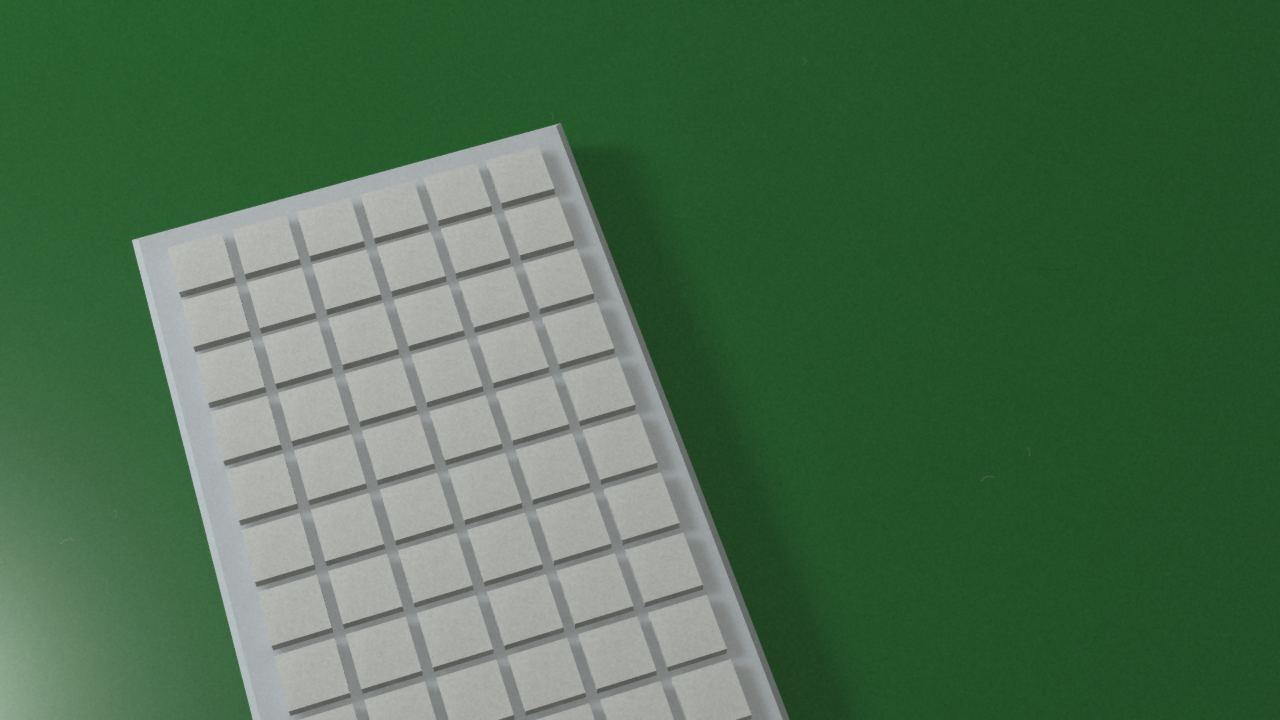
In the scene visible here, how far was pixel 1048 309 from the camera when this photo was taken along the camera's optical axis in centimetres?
64.6

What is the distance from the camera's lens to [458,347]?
0.62 meters

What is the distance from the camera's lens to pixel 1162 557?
1.987 feet

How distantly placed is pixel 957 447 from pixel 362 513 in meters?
0.17

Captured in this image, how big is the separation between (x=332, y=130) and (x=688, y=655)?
0.690ft

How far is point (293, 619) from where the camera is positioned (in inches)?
22.93

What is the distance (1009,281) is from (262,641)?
9.32 inches

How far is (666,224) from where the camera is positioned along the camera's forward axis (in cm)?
66.4

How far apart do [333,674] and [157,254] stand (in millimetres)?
145

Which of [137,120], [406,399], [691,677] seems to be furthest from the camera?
[137,120]

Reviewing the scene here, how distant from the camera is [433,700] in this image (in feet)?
1.88

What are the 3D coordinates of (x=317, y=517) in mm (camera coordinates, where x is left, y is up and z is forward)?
(86, -42, 598)

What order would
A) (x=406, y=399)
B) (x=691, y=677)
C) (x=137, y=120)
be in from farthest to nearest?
1. (x=137, y=120)
2. (x=406, y=399)
3. (x=691, y=677)

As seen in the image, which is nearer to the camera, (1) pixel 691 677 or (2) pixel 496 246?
(1) pixel 691 677

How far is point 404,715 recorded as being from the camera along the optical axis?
0.57 metres

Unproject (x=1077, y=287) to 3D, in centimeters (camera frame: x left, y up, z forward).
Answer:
(-12.7, 2.1, 65.0)

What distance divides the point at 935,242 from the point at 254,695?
0.24 metres

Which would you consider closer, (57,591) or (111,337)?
(57,591)

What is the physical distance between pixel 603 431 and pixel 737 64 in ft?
0.48

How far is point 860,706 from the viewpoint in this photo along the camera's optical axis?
58.5 cm

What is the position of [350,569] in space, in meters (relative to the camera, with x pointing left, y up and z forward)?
(0.076, -0.055, 0.590)

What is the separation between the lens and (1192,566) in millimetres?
604

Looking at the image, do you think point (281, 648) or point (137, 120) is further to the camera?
point (137, 120)
